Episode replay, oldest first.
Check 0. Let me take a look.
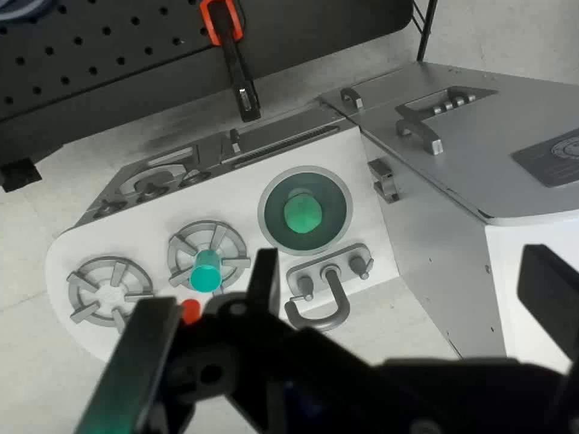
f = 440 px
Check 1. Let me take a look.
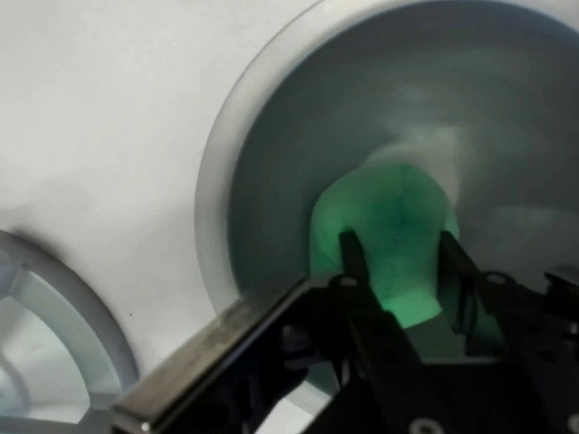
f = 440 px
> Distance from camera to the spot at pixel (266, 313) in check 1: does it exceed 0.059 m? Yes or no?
yes
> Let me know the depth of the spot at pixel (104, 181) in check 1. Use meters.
~0.152 m
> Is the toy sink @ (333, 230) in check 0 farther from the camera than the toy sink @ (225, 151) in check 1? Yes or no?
yes
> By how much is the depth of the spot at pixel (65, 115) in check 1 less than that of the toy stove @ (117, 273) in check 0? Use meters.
0.590 m
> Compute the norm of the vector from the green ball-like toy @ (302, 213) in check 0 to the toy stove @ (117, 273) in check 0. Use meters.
~0.314 m
